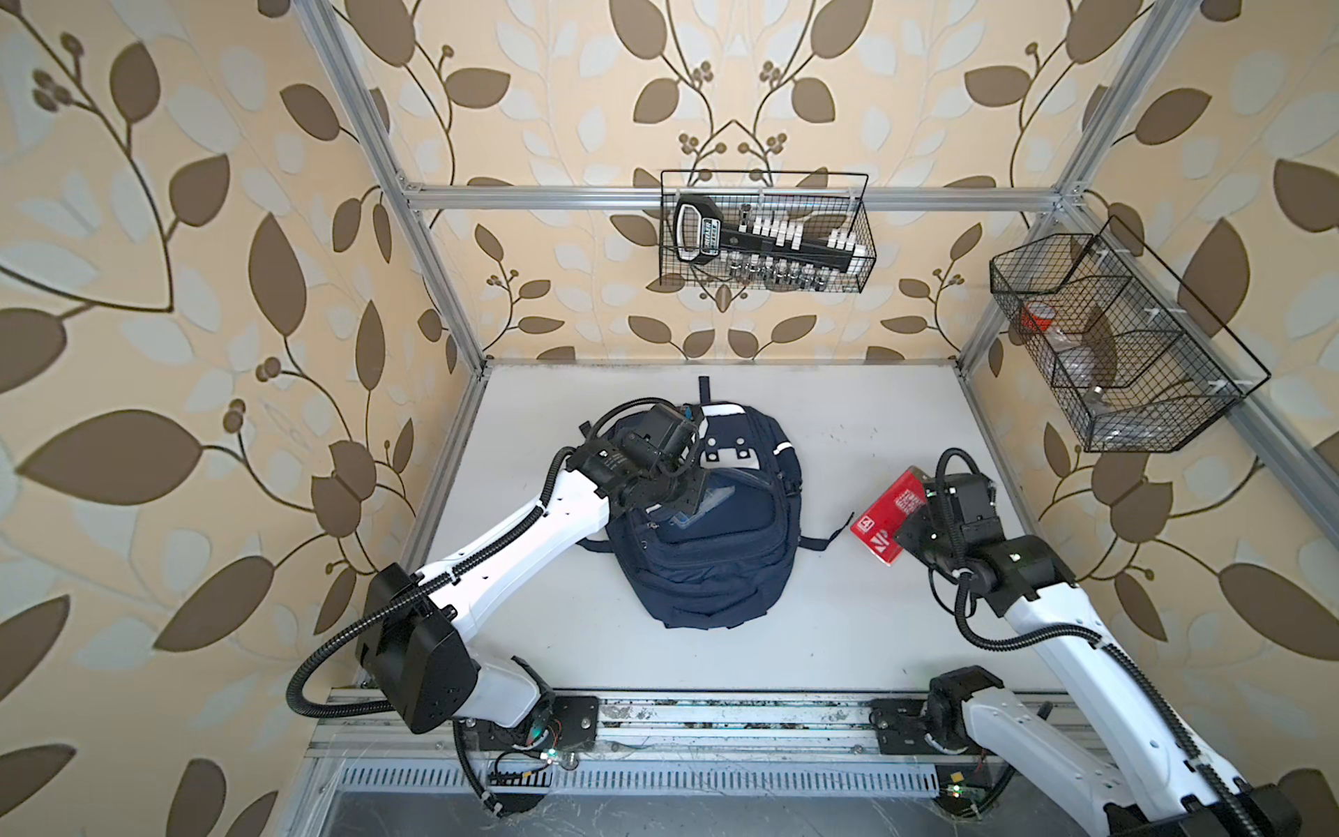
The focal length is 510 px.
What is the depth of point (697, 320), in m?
1.172
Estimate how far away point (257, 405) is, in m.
0.653
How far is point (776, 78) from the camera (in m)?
0.805
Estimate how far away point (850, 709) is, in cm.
77.1
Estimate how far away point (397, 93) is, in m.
0.828
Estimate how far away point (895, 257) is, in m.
1.051
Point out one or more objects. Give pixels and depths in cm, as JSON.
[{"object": "black socket wrench set", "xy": [744, 243], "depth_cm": 86.5}, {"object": "aluminium cage frame", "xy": [1319, 500], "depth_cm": 53.8}]
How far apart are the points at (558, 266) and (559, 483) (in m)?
0.674
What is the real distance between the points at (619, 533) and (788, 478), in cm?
32.7
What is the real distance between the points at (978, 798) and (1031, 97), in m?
1.052
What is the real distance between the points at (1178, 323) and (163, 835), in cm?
135.1
